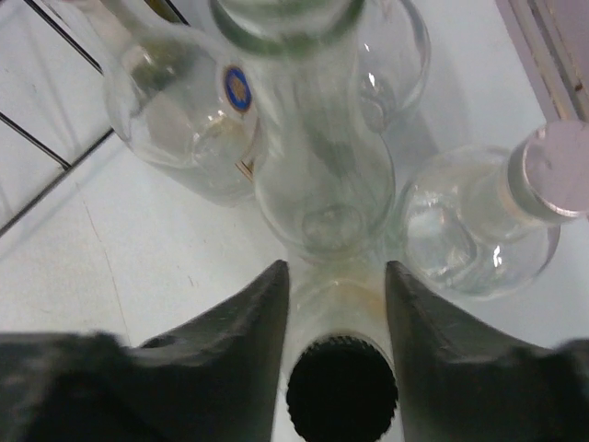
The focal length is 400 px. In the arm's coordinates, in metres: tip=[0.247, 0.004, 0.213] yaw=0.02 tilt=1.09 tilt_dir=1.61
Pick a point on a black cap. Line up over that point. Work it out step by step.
Black cap: at (341, 388)
Where the gripper would land: (349, 288)
Offset right in the image ≈ 0.004 m
Offset up in the image ≈ -0.033 m
Image right, in the arm's axes = (cos(yaw), sin(yaw)) = (cos(0.02), sin(0.02)) = (1.000, 0.020)
Image up, in the arm's axes = (-sin(yaw), cos(yaw)) = (-0.020, 1.000)
Move = offset right · image right + offset up · image up = 0.004 · (1.000, 0.020) + (-0.033) · (-0.020, 1.000) = (0.005, -0.033) m
New position = tip + move = (0.247, 0.004) + (0.005, -0.033) = (0.252, -0.029) m
Length of the move = √(0.005² + (-0.033)²) = 0.033 m
Lined up to begin with (within 0.02 m)? 0.033 ≥ 0.02, so no
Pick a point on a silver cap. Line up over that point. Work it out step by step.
Silver cap: at (575, 168)
Where the gripper would land: (349, 288)
Offset right in the image ≈ 0.081 m
Offset up in the image ≈ 0.030 m
Image right, in the arm's axes = (cos(yaw), sin(yaw)) = (cos(0.02), sin(0.02)) = (1.000, 0.020)
Image up, in the arm's axes = (-sin(yaw), cos(yaw)) = (-0.020, 1.000)
Move = offset right · image right + offset up · image up = 0.081 · (1.000, 0.020) + 0.030 · (-0.020, 1.000) = (0.080, 0.032) m
New position = tip + move = (0.247, 0.004) + (0.080, 0.032) = (0.327, 0.036) m
Length of the move = √(0.080² + 0.032²) = 0.086 m
Lined up to begin with (within 0.02 m)? 0.086 ≥ 0.02, so no
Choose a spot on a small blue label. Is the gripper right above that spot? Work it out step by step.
Small blue label: at (237, 89)
Where the gripper would land: (349, 288)
Offset right in the image ≈ -0.061 m
Offset up in the image ≈ 0.112 m
Image right, in the arm's axes = (cos(yaw), sin(yaw)) = (cos(0.02), sin(0.02)) = (1.000, 0.020)
Image up, in the arm's axes = (-sin(yaw), cos(yaw)) = (-0.020, 1.000)
Move = offset right · image right + offset up · image up = -0.061 · (1.000, 0.020) + 0.112 · (-0.020, 1.000) = (-0.063, 0.111) m
New position = tip + move = (0.247, 0.004) + (-0.063, 0.111) = (0.184, 0.115) m
Length of the move = √((-0.063)² + 0.111²) = 0.128 m
Lined up (within 0.02 m)? 0.128 ≥ 0.02, so no
